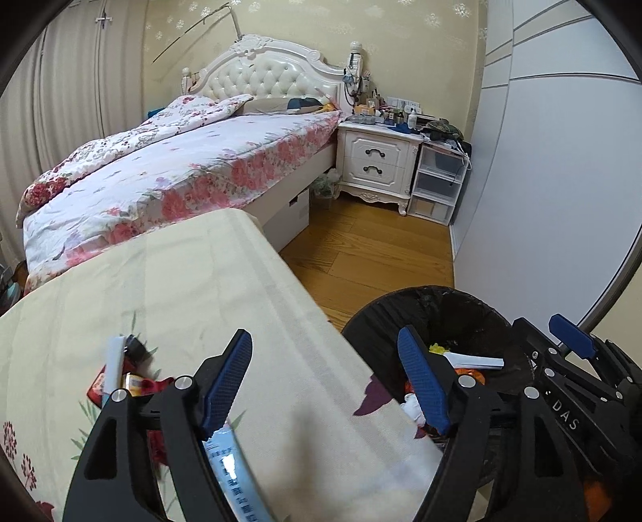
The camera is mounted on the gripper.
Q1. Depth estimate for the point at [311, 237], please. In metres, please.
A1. Close to 1.348 m.

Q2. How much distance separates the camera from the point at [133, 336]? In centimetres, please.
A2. Roughly 14.7 cm from the viewpoint.

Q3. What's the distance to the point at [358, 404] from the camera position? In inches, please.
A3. That's 5.7 in.

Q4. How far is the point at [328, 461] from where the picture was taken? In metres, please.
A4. 0.115 m or so.

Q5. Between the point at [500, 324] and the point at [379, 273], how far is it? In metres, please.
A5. 0.889 m

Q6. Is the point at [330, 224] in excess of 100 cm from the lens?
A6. Yes

